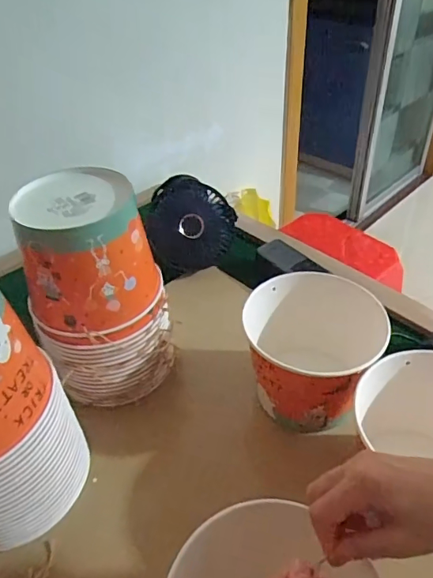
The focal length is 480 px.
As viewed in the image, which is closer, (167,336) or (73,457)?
(73,457)

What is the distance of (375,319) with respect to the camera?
0.633 meters

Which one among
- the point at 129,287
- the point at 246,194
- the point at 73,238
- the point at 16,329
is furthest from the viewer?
the point at 246,194

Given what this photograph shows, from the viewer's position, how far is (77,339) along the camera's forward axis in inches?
21.68

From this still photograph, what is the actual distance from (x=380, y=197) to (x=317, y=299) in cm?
192.6

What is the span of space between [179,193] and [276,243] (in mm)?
198

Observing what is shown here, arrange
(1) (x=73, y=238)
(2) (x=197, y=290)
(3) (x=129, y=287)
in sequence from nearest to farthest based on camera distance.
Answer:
(1) (x=73, y=238) < (3) (x=129, y=287) < (2) (x=197, y=290)

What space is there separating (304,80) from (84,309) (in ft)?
6.487

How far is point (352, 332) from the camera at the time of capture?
649 mm

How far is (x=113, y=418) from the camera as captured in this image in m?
0.618

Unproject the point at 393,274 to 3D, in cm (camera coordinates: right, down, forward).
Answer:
(39.7, -3.3, 107.0)

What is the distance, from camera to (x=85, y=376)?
0.590 metres

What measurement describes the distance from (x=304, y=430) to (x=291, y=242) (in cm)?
39.9

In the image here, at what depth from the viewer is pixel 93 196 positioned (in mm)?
536

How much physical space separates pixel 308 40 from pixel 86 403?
179.3cm

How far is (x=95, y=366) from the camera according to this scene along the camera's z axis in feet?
1.912

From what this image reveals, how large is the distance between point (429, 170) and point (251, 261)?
210.1 centimetres

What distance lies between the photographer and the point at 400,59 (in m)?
1.900

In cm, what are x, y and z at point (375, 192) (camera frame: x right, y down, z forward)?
(79.2, -48.2, 238.0)

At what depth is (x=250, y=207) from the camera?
1.380 m

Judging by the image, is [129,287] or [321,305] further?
[321,305]

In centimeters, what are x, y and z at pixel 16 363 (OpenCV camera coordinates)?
(-17.3, 6.5, 41.4)

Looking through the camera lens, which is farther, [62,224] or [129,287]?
[129,287]
